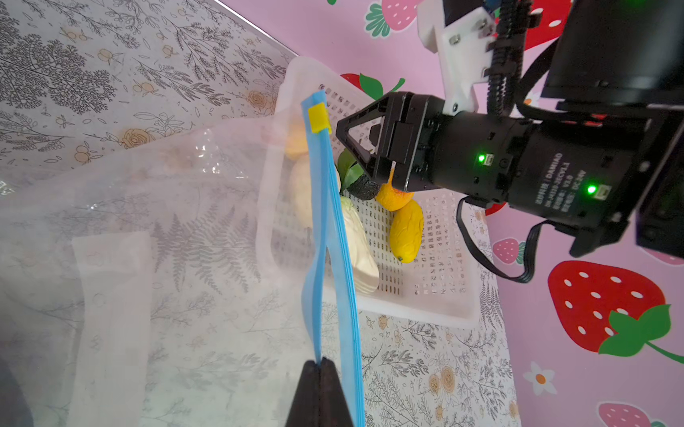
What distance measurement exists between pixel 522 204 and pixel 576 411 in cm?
65.6

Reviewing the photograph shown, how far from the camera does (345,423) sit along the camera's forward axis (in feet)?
0.22

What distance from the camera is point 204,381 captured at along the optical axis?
0.25 meters

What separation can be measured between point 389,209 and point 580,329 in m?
0.50

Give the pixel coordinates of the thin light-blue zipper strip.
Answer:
(327,218)

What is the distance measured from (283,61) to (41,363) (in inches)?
18.05

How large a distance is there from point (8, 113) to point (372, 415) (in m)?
0.50

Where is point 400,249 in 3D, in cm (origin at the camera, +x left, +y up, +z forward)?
(-9.1, -5.5, 44.2)

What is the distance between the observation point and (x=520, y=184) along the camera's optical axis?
0.18 m

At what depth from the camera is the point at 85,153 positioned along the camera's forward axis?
0.25 m

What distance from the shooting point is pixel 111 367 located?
0.21 meters

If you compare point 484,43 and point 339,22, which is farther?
point 339,22

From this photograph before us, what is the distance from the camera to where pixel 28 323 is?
0.19 meters

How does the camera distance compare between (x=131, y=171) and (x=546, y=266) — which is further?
(x=546, y=266)

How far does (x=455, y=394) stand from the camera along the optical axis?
1.589ft

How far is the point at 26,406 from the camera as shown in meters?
0.18

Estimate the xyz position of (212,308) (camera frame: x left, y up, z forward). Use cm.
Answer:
(14.0, -9.6, 27.8)

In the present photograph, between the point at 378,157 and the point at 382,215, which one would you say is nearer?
the point at 378,157
